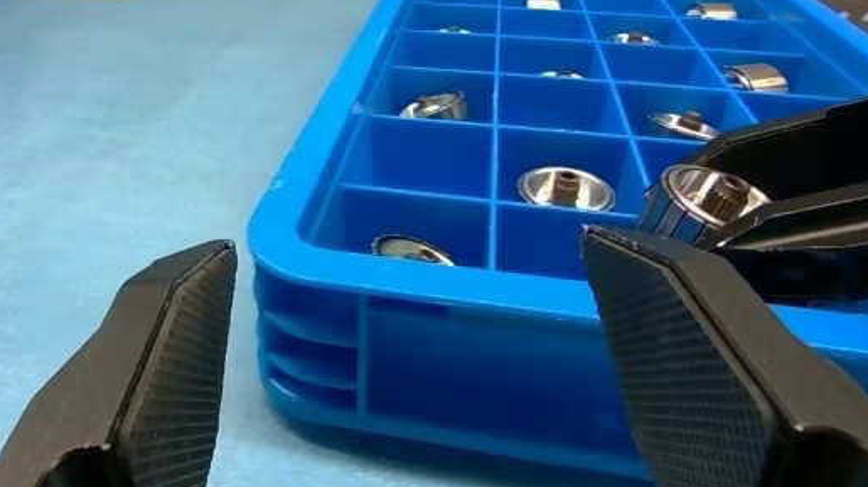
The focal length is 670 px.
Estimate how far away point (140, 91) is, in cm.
39.1
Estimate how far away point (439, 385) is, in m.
0.164
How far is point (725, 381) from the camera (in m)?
0.069
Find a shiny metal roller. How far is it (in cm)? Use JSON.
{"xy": [691, 201], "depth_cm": 16.5}
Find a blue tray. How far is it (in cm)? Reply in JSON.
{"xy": [482, 356], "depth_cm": 15.6}
